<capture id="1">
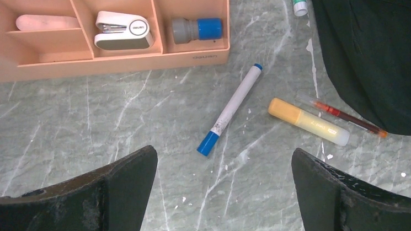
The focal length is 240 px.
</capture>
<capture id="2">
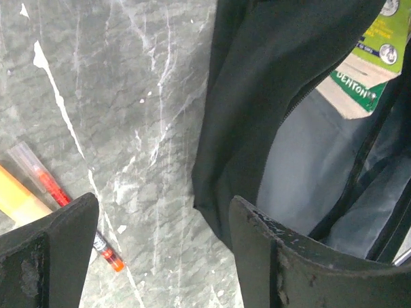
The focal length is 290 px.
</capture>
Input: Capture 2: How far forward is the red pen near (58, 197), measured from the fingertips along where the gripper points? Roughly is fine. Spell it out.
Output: five centimetres
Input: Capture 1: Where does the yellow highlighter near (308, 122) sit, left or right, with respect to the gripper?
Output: right
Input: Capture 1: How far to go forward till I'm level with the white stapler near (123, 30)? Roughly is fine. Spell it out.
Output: eighteen centimetres
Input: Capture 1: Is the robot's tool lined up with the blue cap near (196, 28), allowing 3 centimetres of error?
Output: no
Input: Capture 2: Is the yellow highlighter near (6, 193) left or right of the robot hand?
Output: left
